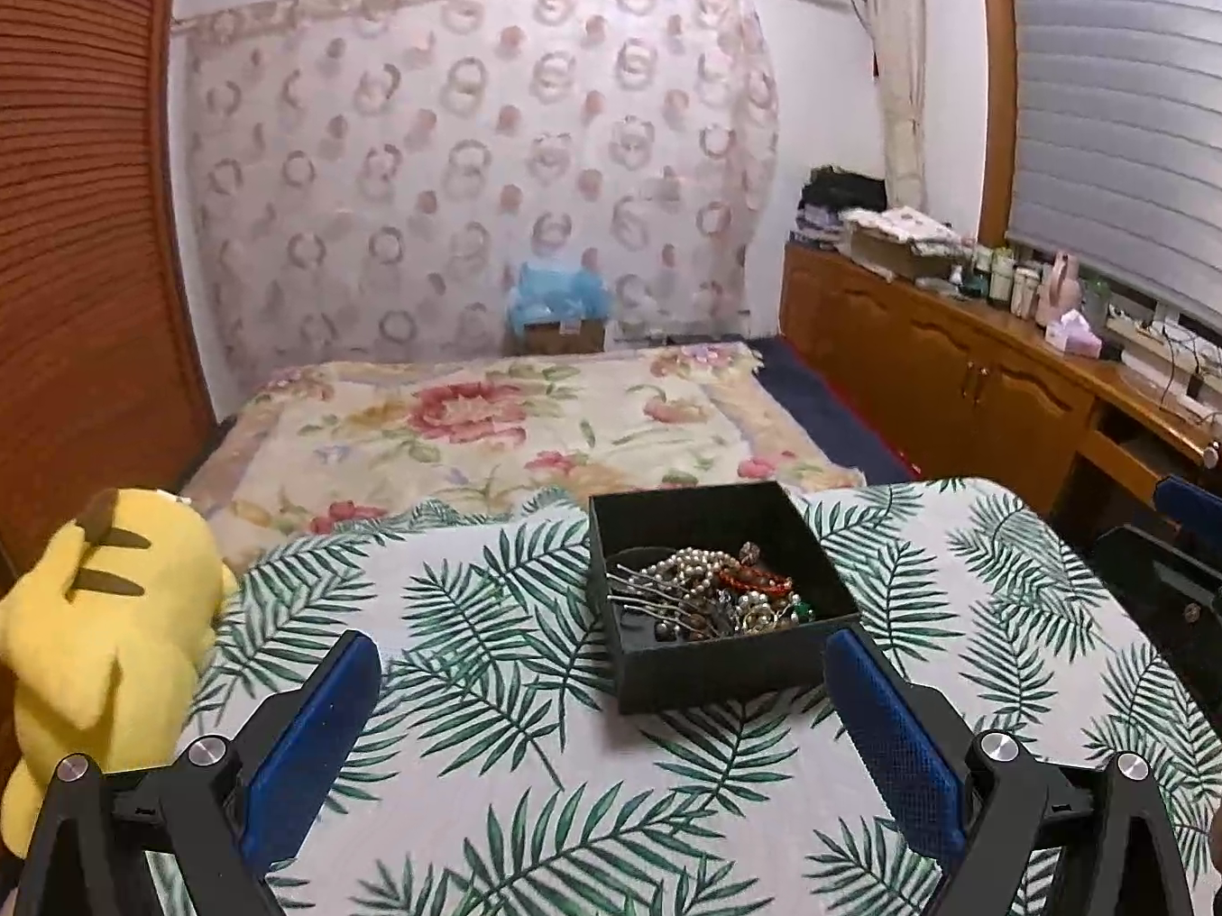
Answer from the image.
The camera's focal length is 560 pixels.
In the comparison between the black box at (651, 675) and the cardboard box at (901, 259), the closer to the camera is the black box.
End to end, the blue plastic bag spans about 36.7 cm.
